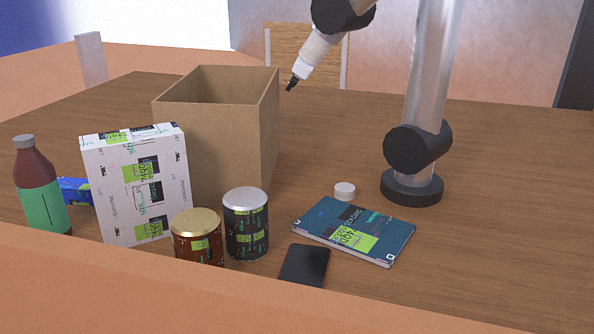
Input: Pick the nearer of the can at (246, 223) and the spot at pixel (272, 146).
A) the can at (246, 223)
B) the spot at pixel (272, 146)
Output: A
Input: How far are the can at (246, 223) and the box at (137, 181) from each other?
A) 198 mm
B) 933 mm
C) 430 mm
D) 2025 mm
Output: A
Input: how far away is the bottle at (39, 188) from the camera in this shot
A) 688 mm
B) 378 mm
C) 207 mm
Output: A
